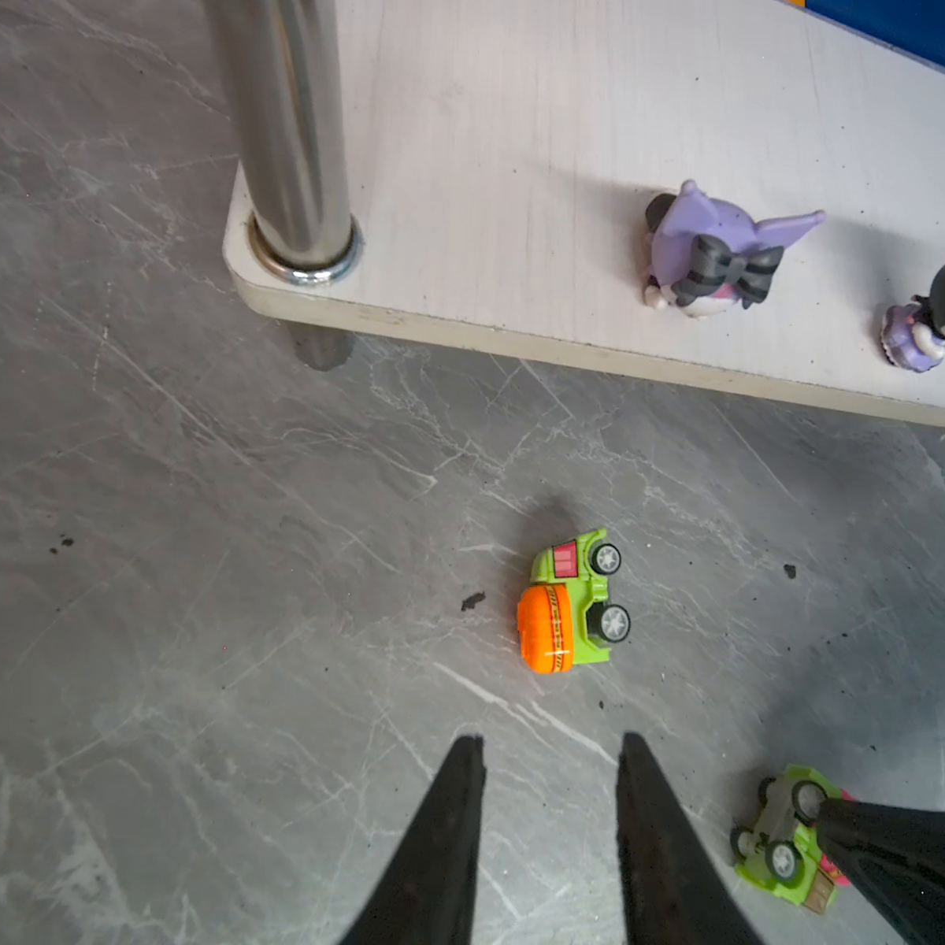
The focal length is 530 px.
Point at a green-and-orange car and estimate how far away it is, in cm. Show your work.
Location: (569, 601)
Edges: (517, 609), (609, 597)
Size in pixels = sqrt((609 - 517)^2 + (609 - 597)^2) = 93 px
Actual size: about 3.5 cm
Depth = focal length * actual size / size in pixels = 530 * 3.5 / 93 = 19.9 cm
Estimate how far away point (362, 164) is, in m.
0.17
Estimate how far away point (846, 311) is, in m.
0.23
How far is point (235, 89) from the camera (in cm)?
10.5
